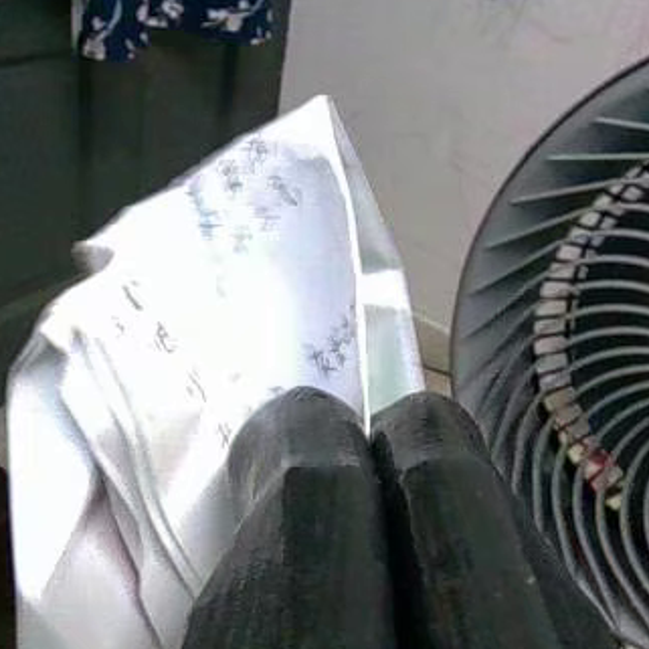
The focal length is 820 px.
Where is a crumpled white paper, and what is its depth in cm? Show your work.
Location: (195, 383)
Edges: (16, 614), (363, 176)
Size in pixels = sqrt((363 - 16)**2 + (614 - 176)**2) = 559 px
Physical size ~ 8.3 cm
Distance = focal length * physical size / size in pixels = 820 * 8.3 / 559 = 12.2 cm
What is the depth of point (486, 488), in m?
0.073
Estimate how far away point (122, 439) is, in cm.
11.2
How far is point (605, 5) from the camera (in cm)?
109.9
